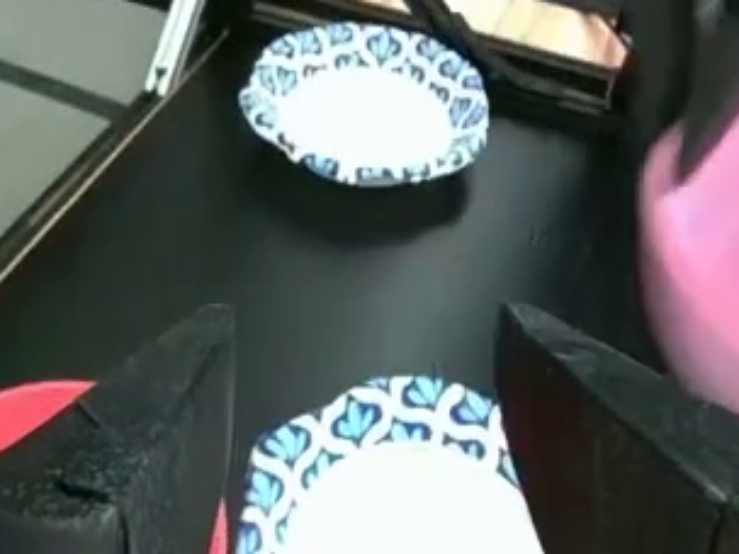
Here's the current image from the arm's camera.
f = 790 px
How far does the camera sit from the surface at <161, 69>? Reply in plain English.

63.9 centimeters.

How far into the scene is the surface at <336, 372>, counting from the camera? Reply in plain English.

About 47.5 centimeters from the camera.

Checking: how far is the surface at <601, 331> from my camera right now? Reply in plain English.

51.7 centimeters, roughly.

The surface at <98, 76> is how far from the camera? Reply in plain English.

About 203.0 centimeters from the camera.

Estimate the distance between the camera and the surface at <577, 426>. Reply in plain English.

8.6 centimeters, roughly.

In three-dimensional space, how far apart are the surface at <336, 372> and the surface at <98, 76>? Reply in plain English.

Roughly 180.6 centimeters in a straight line.

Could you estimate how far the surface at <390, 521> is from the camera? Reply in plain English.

Around 41.1 centimeters.

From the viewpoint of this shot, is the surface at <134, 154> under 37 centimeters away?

no

